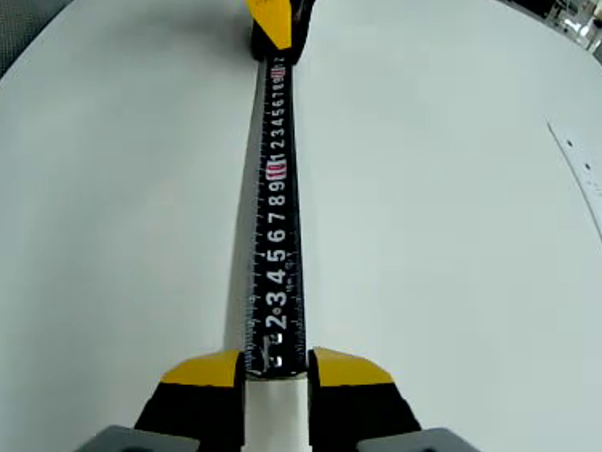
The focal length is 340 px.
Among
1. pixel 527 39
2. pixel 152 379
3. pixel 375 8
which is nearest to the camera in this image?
pixel 152 379

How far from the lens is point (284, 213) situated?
16.0cm

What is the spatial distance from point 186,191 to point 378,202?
11.4 cm

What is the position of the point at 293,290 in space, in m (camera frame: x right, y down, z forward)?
(-0.003, 0.027, 0.139)

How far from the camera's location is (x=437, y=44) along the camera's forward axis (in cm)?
33.4

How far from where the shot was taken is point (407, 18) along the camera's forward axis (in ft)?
1.17

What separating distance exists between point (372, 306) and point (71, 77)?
28.3cm

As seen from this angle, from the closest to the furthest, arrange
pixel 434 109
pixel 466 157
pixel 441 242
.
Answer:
pixel 441 242 → pixel 466 157 → pixel 434 109

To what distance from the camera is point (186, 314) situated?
15.1 centimetres

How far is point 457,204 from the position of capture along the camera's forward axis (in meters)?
0.21

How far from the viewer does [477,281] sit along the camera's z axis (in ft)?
0.61

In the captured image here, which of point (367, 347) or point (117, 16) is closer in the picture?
point (367, 347)

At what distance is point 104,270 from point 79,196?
0.05m

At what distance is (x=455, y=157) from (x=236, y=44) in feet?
0.68

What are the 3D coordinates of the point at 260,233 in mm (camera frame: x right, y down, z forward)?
(-19, 3, 154)

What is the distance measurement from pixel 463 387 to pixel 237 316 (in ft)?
0.41

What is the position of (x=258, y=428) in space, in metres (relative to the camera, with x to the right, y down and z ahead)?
(-0.017, 0.091, 0.131)

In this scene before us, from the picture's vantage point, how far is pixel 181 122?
0.21 m

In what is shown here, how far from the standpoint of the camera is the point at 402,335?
0.539ft

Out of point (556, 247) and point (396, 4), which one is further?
point (396, 4)

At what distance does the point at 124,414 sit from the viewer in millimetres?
121

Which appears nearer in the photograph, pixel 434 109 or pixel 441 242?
pixel 441 242

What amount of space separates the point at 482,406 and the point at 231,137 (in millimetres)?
223
